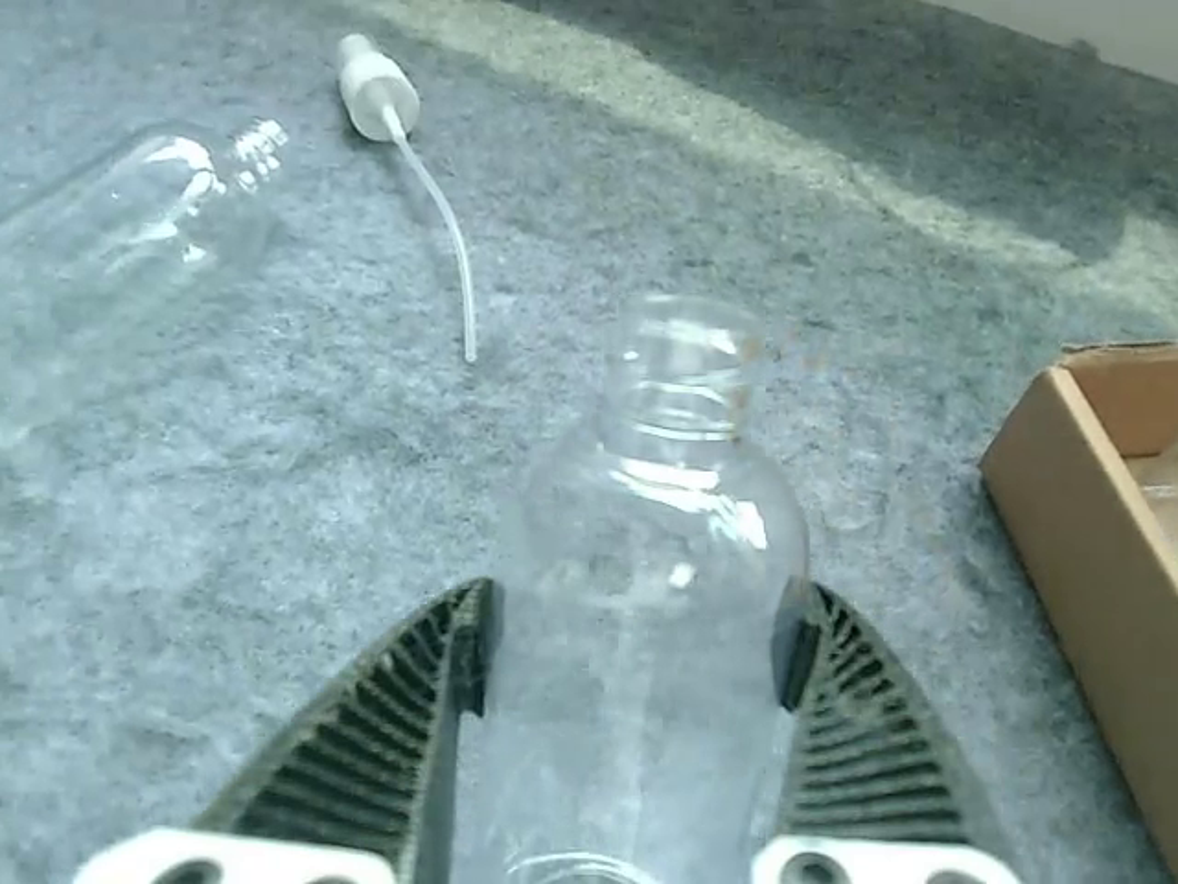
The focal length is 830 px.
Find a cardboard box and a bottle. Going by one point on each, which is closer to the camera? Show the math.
Cardboard box: pixel (1110, 404), depth ≈ 20.3 cm
Bottle: pixel (656, 584), depth ≈ 11.3 cm
Depths: 11.3 < 20.3
Closer: bottle
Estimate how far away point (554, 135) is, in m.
0.289
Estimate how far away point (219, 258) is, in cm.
24.2
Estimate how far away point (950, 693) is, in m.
0.183
